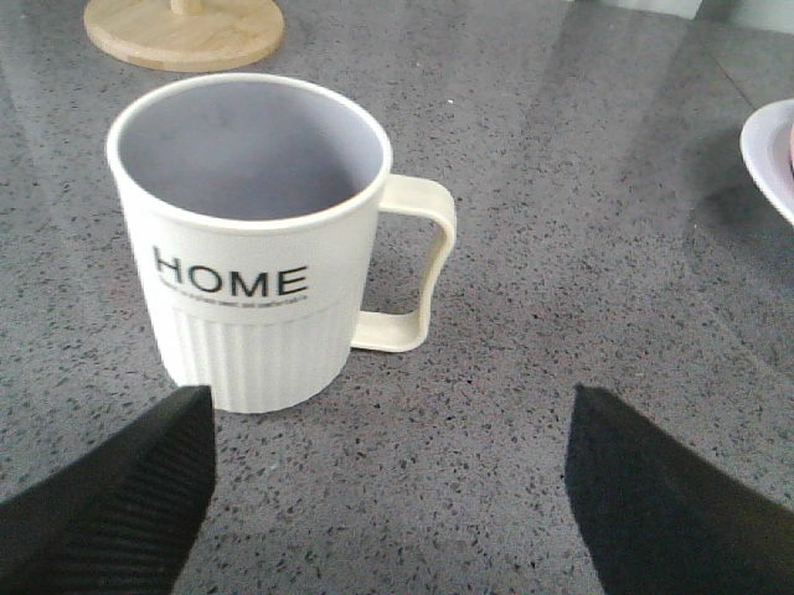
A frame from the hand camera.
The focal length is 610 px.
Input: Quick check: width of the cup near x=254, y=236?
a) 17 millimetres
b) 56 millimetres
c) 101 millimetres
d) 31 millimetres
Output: c
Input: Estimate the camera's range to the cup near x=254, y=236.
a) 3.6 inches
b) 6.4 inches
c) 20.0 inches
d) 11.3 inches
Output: b
